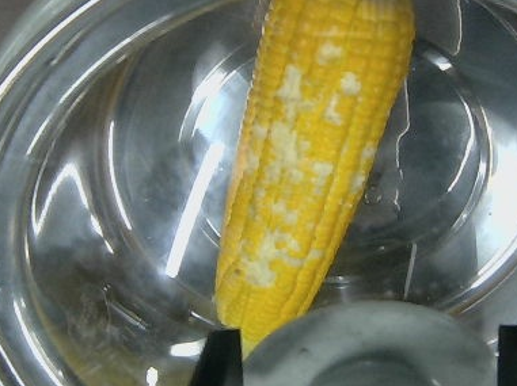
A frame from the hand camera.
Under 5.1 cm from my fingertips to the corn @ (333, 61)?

no

